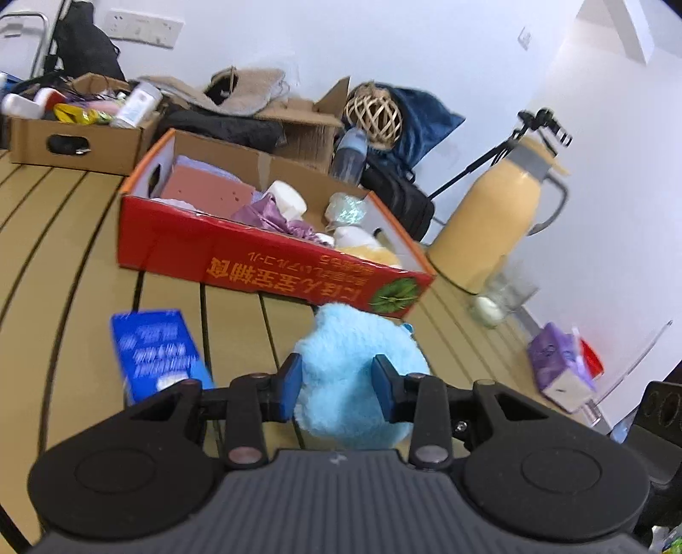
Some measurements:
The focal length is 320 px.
What's the depth to pixel column 506, row 475? Give it in mm. Reply in plain English.
The distance between the lens and pixel column 506, row 475 is 48 millimeters.

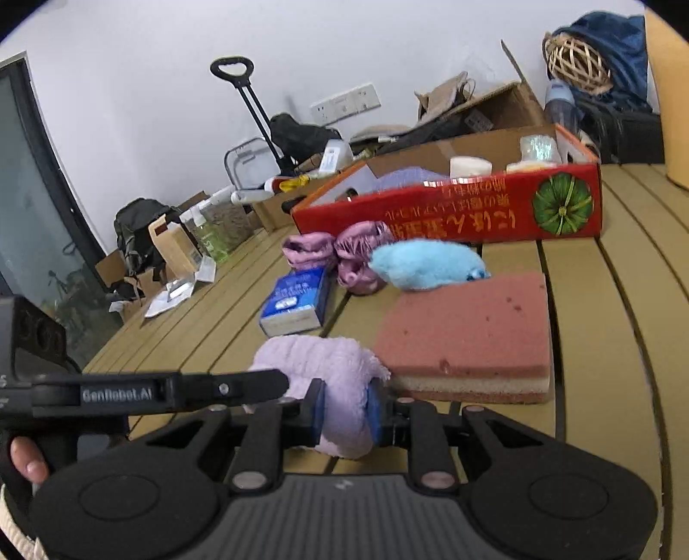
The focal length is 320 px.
What's the depth to pixel column 160, row 271? Give it in mm. Reply in plain English.
The distance between the lens and pixel column 160, row 271 is 885 millimeters.

